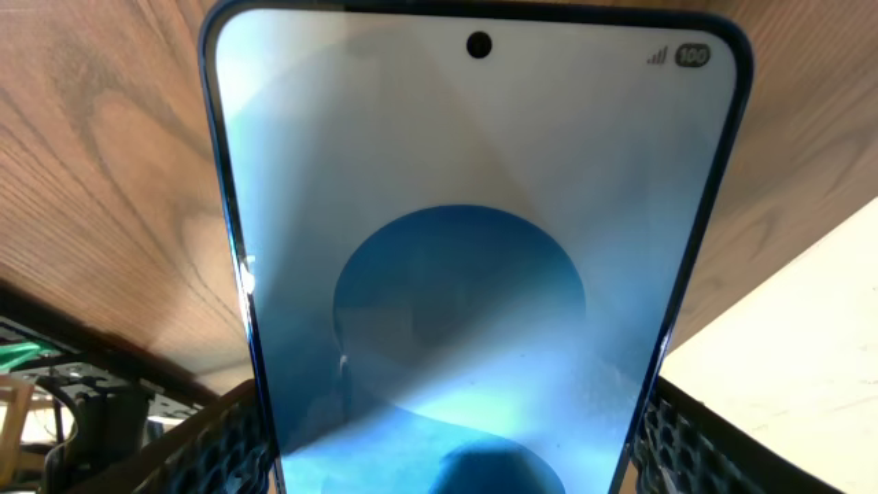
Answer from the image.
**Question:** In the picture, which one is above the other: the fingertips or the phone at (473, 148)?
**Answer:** The phone at (473, 148).

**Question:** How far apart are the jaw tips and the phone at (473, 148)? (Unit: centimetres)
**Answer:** 5.7 centimetres.

